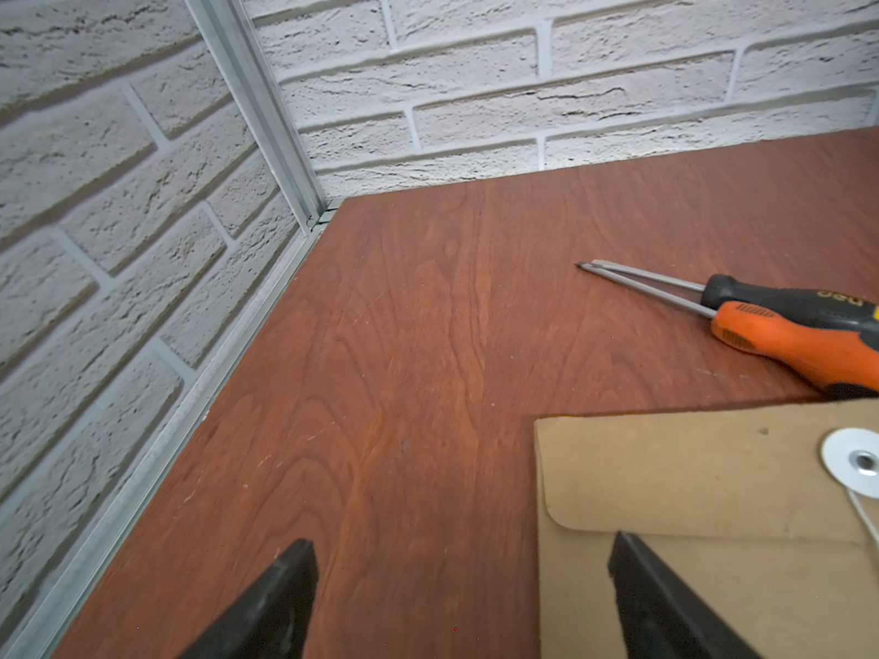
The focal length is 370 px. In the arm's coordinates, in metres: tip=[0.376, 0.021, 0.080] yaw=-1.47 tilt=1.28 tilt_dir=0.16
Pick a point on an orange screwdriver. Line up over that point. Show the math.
Orange screwdriver: pixel (856, 364)
Spot straight below the gripper: (503, 619)
Gap right in the image ≈ 0.168 m
Gap up in the image ≈ 0.078 m
Image right, in the arm's axes = (cos(yaw), sin(yaw)) = (cos(-1.47), sin(-1.47)) = (0.101, -0.995)
Image up, in the arm's axes = (-sin(yaw), cos(yaw)) = (0.995, 0.101)
Move = gap right × image right + gap up × image up = 0.168 × (0.101, -0.995) + 0.078 × (0.995, 0.101) = (0.095, -0.159) m
New position = tip + move = (0.376, 0.021) + (0.095, -0.159) = (0.471, -0.138) m
Distance to move = √(0.095² + (-0.159)²) = 0.185 m
Lined up already (within 0.02 m)? 0.185 ≥ 0.02, so no
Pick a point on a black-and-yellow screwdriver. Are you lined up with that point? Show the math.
Black-and-yellow screwdriver: pixel (823, 310)
Spot straight below the gripper: (503, 619)
Gap right in the image ≈ 0.172 m
Gap up in the image ≈ 0.108 m
Image right, in the arm's axes = (cos(yaw), sin(yaw)) = (cos(-1.47), sin(-1.47)) = (0.101, -0.995)
Image up, in the arm's axes = (-sin(yaw), cos(yaw)) = (0.995, 0.101)
Move = gap right × image right + gap up × image up = 0.172 × (0.101, -0.995) + 0.108 × (0.995, 0.101) = (0.125, -0.160) m
New position = tip + move = (0.376, 0.021) + (0.125, -0.160) = (0.501, -0.139) m
Distance to move = √(0.125² + (-0.160)²) = 0.203 m
Lined up (within 0.02 m)? 0.203 ≥ 0.02, so no
